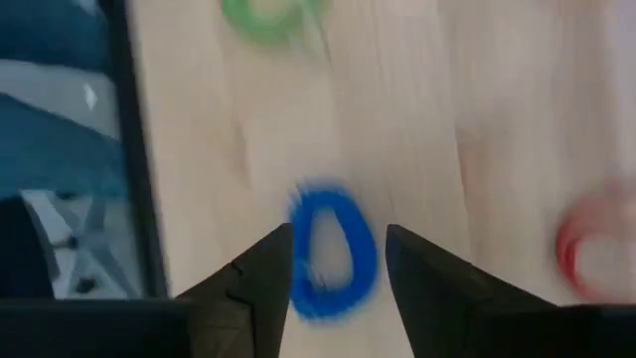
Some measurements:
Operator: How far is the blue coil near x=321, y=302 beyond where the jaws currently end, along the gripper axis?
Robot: Around 13 millimetres.
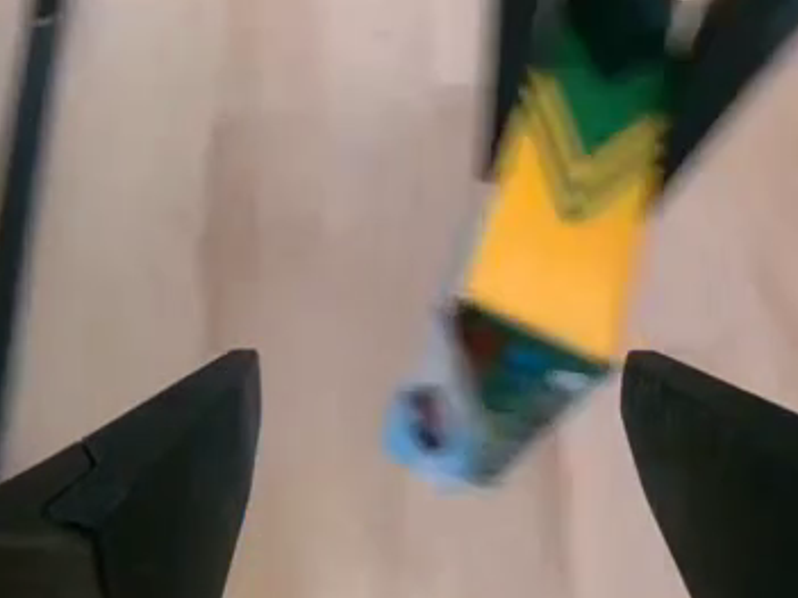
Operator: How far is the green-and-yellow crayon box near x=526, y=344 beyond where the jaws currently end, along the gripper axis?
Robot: Around 5 millimetres.
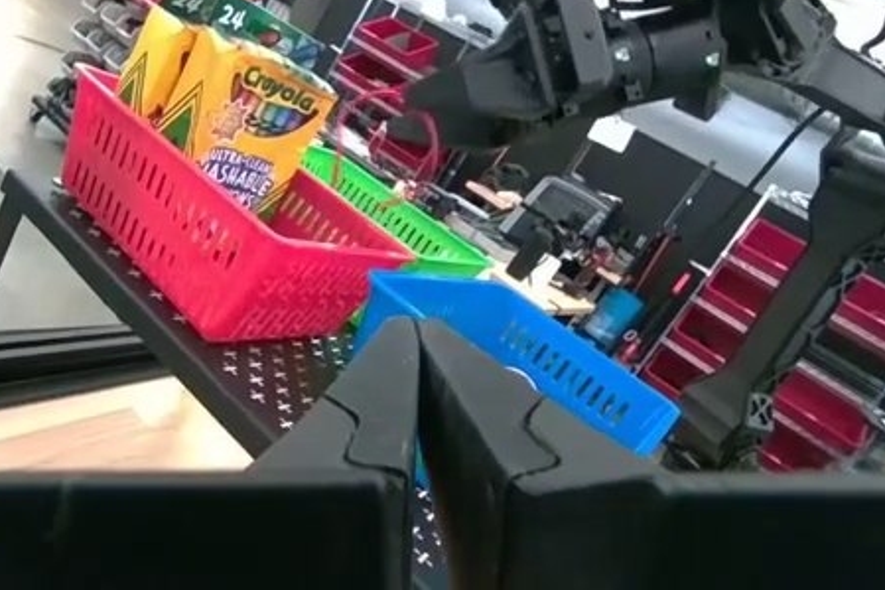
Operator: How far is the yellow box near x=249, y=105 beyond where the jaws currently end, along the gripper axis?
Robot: Around 196 millimetres.
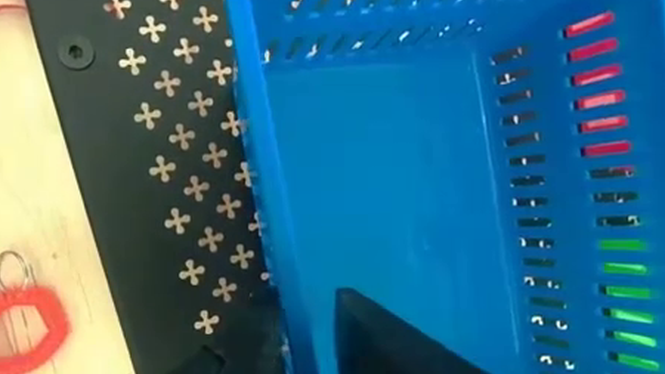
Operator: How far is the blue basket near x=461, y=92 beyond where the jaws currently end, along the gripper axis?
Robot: Around 71 millimetres.
